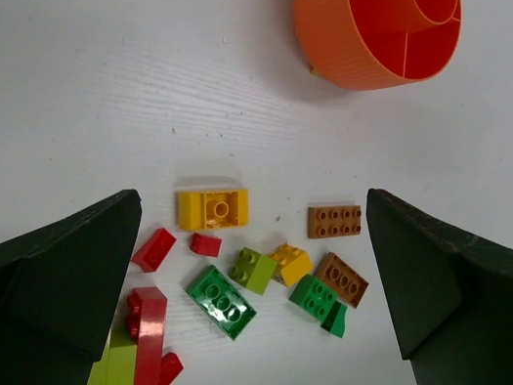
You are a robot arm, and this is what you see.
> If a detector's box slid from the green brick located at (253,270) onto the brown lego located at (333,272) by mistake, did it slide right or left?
right
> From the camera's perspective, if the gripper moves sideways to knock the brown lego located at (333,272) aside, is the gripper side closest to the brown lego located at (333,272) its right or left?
right
